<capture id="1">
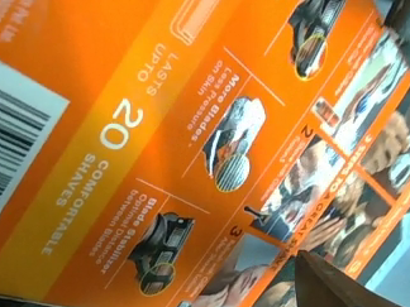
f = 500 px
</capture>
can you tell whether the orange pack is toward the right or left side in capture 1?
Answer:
left
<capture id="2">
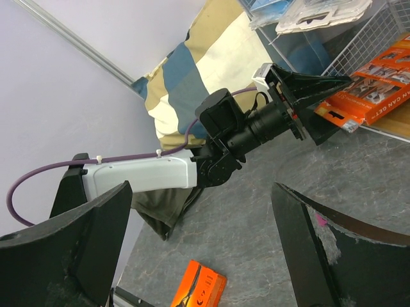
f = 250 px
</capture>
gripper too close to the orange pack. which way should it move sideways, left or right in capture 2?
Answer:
left
